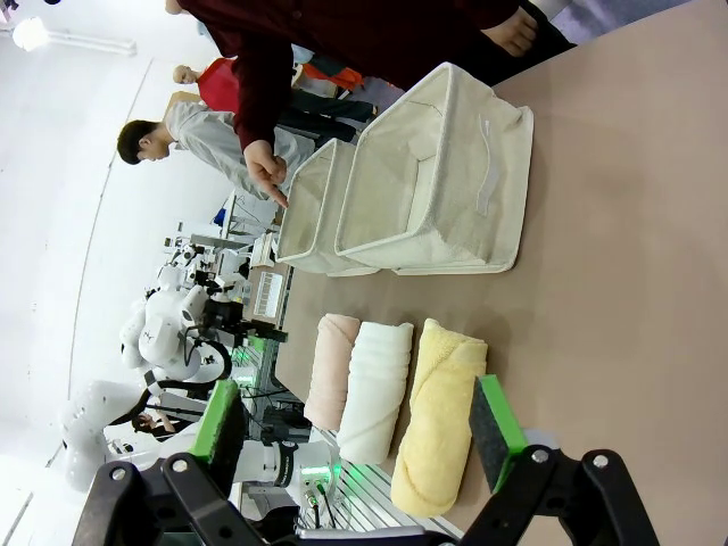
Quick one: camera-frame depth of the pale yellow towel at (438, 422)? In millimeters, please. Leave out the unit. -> 426
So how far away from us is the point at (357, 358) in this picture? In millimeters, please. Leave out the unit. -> 591
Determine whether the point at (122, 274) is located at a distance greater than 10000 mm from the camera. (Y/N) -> N
